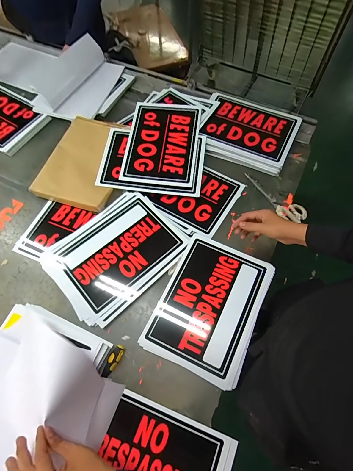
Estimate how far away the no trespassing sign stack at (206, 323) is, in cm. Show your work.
Endpoints: (243, 253), (184, 368)
True size ≈ 36.0 cm
Size in the image = √((243 − 184)² + (368 − 253)²) = 129 px
Focal length ≈ 240 px
Distance from the camera = focal length × true size ÷ size in the image = 240 × 36.0 ÷ 129 = 67.0 cm
